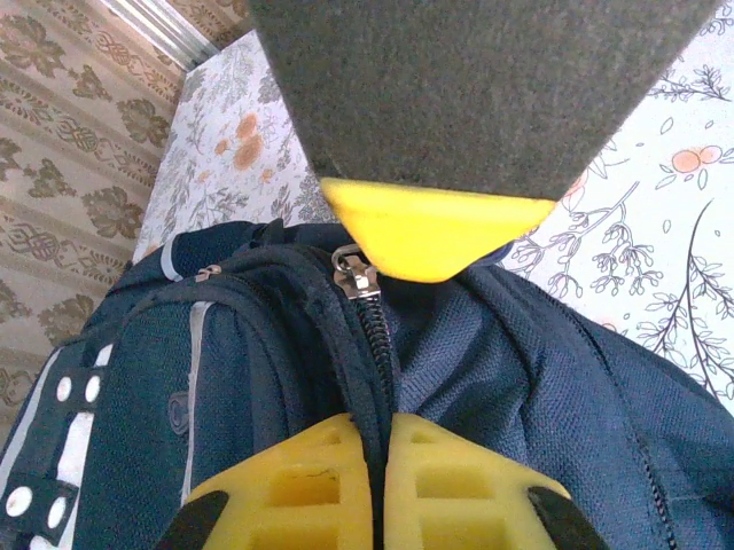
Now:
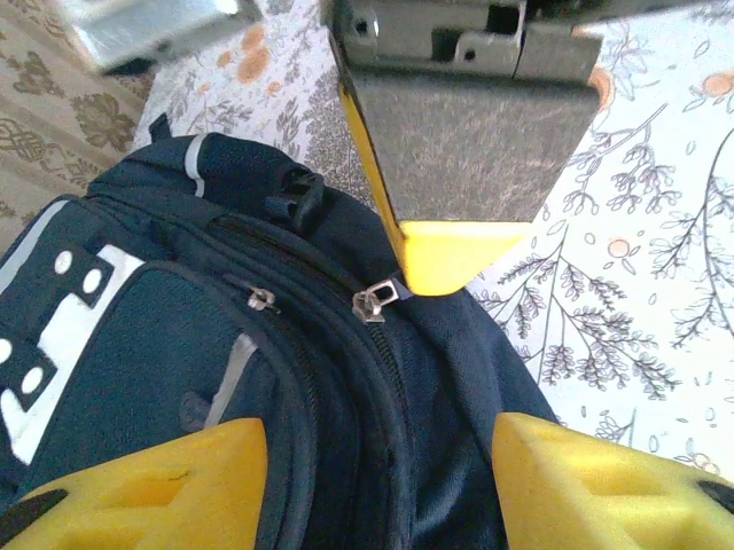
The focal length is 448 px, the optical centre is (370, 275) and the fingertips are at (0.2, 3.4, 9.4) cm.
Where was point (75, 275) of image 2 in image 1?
[77, 393]
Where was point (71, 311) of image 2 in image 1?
[81, 426]
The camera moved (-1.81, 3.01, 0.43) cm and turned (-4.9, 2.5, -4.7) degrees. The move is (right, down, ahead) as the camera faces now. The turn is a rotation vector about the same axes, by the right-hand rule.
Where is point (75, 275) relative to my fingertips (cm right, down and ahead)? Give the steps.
In image 1: (77, 393)
Lens distortion: small
With the camera's turn undone = (77, 393) rotated by (4.9, -2.5, 4.7) degrees = (46, 330)
Shift in y = 330 - 275 = 55 px
Pixels from centre = 330 - 275 = 55 px
Depth = (focal length * move down - pixels from centre * move ahead) / shift = (448 * 3.01 - 55 * 0.43) / 55 = (1348.48 - 23.65) / 55 = 1324.83 / 55 = 24.1 cm
Right of the camera ≈ -16.1 cm
Down from the camera ≈ 0.0 cm
From the fingertips = (right, down, depth) - fingertips = (-16.1, 0.0, 24.1) - (0.2, 3.4, 9.4) = (-16.3, -3.4, 14.7) cm
Between the fingers? no
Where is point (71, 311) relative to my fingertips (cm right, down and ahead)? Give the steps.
In image 1: (81, 426)
Lens distortion: small
With the camera's turn undone = (81, 426) rotated by (4.9, -2.5, 4.7) degrees = (50, 363)
Shift in y = 363 - 311 = 52 px
Pixels from centre = 363 - 275 = 88 px
Depth = (focal length * move down - pixels from centre * move ahead) / shift = (448 * 3.01 - 88 * 0.43) / 52 = (1348.48 - 37.84) / 52 = 1310.64 / 52 = 25.2 cm
Right of the camera ≈ -17.0 cm
Down from the camera ≈ 2.0 cm
From the fingertips = (right, down, depth) - fingertips = (-17.0, 2.0, 25.2) - (0.2, 3.4, 9.4) = (-17.2, -1.4, 15.8) cm
Between the fingers? no
